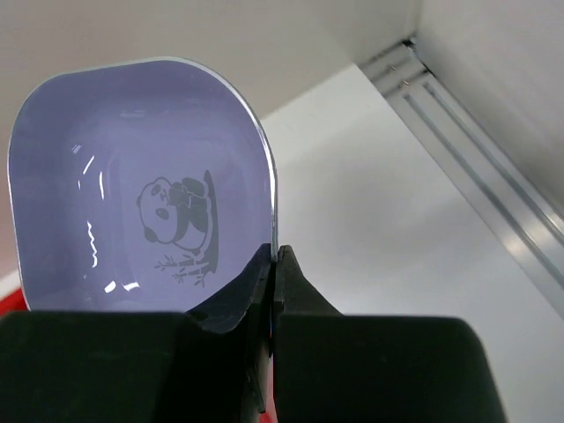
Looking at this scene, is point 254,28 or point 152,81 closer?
point 152,81

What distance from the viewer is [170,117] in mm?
167

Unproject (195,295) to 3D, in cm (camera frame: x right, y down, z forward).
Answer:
(-4.9, 4.4, 17.7)

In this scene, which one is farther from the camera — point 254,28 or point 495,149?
point 495,149

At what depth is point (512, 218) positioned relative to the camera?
1.259 ft

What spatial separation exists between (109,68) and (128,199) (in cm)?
6.5

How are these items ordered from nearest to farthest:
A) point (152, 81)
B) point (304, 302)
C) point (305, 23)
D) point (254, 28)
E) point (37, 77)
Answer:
1. point (304, 302)
2. point (152, 81)
3. point (37, 77)
4. point (254, 28)
5. point (305, 23)

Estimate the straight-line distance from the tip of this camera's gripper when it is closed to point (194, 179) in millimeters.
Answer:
58

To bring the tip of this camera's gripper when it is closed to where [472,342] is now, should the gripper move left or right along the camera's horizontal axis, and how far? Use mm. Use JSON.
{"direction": "right", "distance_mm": 23}

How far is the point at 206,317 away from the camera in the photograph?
7.3 cm

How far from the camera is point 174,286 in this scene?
18.1cm

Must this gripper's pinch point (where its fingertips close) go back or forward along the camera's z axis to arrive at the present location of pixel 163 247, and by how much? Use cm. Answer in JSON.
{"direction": "forward", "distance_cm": 3.1}

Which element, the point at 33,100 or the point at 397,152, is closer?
the point at 33,100

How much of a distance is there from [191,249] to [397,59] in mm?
418

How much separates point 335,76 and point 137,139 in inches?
13.83

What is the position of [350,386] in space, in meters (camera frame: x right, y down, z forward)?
(0.005, 0.015, 0.030)

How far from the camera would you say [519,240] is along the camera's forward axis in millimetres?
375

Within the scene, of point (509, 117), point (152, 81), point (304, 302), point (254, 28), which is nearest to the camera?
point (304, 302)

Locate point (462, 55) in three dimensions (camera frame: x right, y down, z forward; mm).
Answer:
(206, -183, 409)

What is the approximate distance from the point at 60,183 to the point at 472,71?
1.422ft

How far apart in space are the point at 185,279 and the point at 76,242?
0.065 metres

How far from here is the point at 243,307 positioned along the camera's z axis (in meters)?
0.081

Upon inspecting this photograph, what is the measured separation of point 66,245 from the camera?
0.602 ft

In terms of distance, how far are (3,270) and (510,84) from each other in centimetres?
65.8

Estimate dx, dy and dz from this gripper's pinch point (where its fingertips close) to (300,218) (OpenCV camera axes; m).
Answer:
(0.019, -0.008, 0.268)

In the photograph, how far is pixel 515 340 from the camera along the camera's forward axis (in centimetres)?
34.0

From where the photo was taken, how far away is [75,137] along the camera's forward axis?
0.177m
